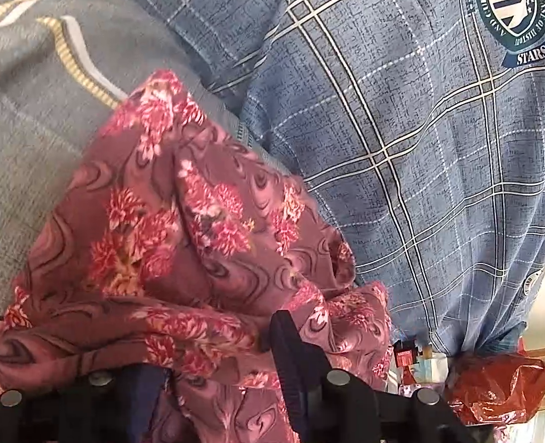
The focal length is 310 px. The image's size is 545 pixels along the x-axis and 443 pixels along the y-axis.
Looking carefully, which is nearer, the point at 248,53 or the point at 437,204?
the point at 248,53

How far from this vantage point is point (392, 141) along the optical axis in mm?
279

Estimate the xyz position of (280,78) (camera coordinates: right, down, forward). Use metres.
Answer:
(0.011, -0.129, 0.259)

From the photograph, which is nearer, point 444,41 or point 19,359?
point 19,359

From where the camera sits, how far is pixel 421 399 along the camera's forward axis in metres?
0.070

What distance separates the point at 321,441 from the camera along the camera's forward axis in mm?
66

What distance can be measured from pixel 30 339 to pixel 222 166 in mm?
131

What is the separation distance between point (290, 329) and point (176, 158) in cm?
9.6

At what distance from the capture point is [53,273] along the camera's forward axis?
10.0 centimetres

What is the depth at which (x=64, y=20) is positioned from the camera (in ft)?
0.393

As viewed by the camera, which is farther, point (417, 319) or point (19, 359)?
point (417, 319)

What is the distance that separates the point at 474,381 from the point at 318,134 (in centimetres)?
66.7

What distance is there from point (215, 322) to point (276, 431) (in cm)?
10.4

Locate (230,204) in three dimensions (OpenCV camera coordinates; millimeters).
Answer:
(-22, -9, 164)

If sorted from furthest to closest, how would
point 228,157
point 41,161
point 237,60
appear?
point 237,60, point 228,157, point 41,161

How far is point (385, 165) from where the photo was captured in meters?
0.298

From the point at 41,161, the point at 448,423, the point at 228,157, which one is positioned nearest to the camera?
the point at 448,423

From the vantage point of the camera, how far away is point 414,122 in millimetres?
268

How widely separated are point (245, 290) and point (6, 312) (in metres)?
0.107

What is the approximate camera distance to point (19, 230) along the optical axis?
97 mm

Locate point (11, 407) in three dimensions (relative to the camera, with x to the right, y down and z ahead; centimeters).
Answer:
(-6.8, 5.0, 4.9)

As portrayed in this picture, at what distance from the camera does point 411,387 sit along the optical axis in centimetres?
57.0

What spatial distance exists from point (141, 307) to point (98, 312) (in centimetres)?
1.6
